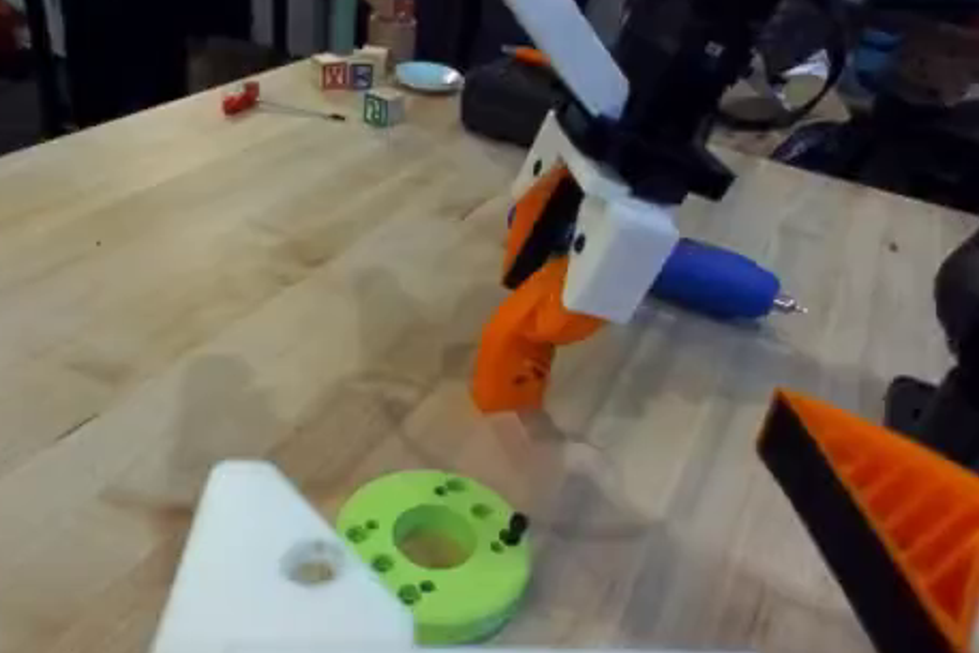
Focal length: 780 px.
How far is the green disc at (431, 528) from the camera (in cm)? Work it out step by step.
Actual size ≈ 8.9 cm
Endpoints: (392, 473), (502, 626)
Apparent size = sqrt((502 - 392)^2 + (626 - 473)^2) = 188 px
Distance = focal length * actual size / apparent size = 780 * 8.9 / 188 = 36.9 cm
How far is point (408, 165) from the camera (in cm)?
74.3
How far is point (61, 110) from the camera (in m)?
2.72
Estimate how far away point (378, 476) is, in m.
0.41
